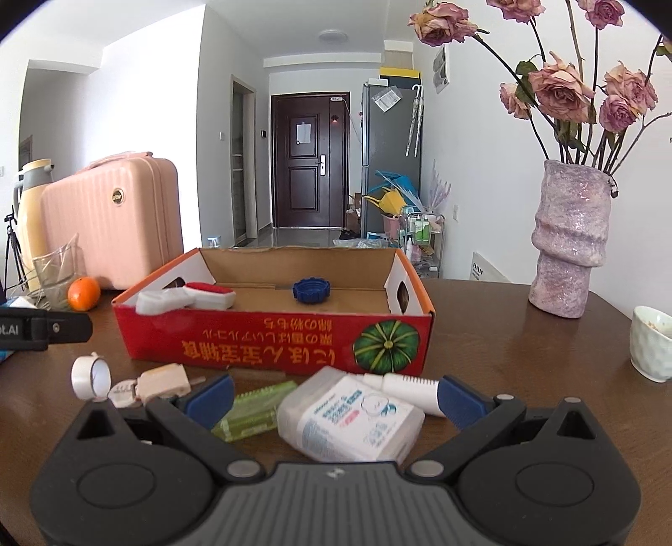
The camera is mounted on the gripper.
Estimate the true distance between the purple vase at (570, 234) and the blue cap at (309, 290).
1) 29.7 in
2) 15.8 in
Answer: 2)
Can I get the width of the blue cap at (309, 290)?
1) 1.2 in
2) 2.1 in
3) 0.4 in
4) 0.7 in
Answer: 2)
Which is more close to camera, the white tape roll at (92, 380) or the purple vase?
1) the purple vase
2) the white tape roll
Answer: 2)
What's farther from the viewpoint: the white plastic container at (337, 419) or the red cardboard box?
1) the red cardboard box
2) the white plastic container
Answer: 1)
